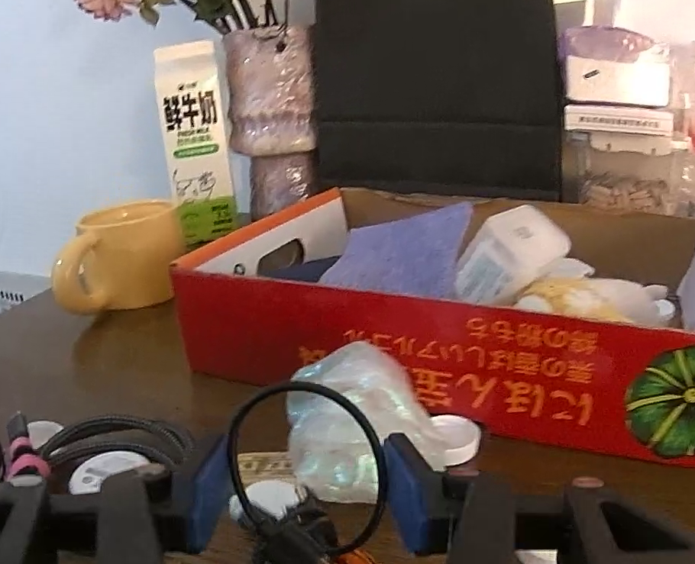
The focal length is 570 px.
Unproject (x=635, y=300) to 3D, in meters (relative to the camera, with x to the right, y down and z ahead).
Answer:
(0.173, 0.009, 0.312)

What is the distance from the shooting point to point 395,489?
0.113 m

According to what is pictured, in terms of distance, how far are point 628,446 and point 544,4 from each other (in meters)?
0.400

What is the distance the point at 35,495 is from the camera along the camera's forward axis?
75mm

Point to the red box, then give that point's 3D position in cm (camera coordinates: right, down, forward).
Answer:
(458, 365), at (5.3, 3.9, 26.4)

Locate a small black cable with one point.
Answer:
[298, 487]

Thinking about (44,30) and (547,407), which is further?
(44,30)

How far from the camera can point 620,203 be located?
0.490m

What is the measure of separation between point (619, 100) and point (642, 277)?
0.159 m

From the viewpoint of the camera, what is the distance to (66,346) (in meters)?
0.401

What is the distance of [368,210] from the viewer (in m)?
0.511

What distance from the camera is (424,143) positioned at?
0.566 meters

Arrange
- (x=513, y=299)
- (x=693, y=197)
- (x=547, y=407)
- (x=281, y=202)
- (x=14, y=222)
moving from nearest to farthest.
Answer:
(x=547, y=407)
(x=513, y=299)
(x=693, y=197)
(x=281, y=202)
(x=14, y=222)

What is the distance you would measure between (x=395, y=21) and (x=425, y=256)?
310mm

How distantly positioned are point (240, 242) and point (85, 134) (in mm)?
684

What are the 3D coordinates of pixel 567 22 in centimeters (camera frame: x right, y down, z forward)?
(24.9, -29.2, 55.7)

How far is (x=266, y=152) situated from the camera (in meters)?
0.627

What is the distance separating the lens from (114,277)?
450 mm

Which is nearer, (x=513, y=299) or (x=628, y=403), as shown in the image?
(x=628, y=403)
